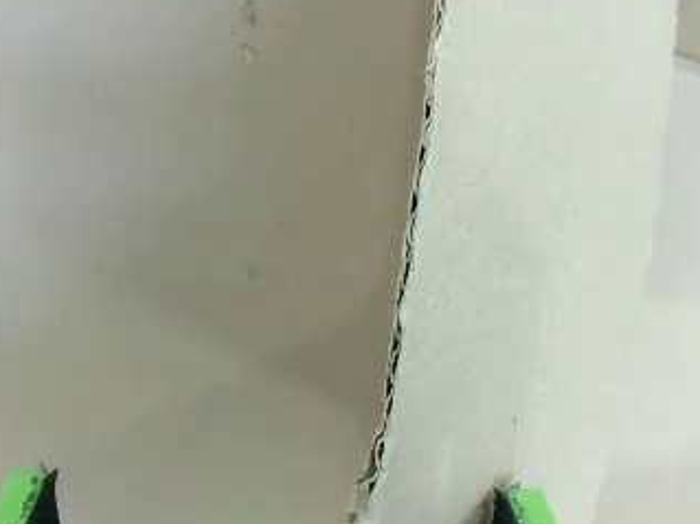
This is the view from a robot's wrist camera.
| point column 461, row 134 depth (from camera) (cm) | 13 |
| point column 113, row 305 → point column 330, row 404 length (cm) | 9 |
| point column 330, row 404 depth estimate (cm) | 30 |
